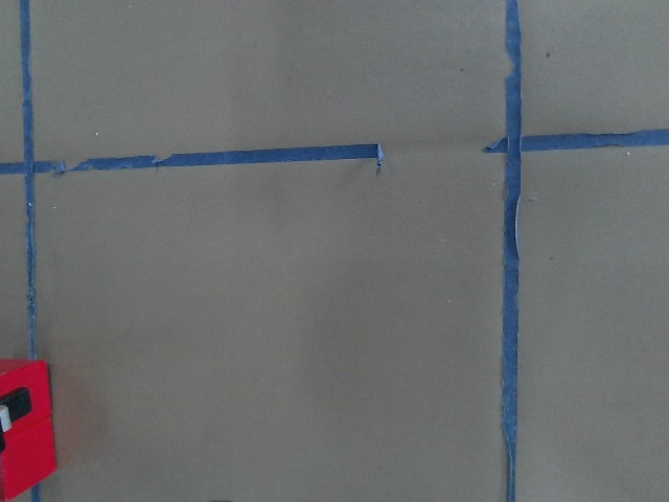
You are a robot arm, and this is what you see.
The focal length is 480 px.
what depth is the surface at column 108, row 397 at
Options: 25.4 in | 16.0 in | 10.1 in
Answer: 16.0 in
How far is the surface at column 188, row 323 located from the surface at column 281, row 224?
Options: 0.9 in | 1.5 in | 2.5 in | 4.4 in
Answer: 4.4 in
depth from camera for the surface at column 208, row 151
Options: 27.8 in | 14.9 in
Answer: 14.9 in
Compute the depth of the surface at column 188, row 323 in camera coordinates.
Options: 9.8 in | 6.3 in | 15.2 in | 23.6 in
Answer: 15.2 in
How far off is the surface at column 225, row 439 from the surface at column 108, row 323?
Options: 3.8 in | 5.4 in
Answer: 5.4 in
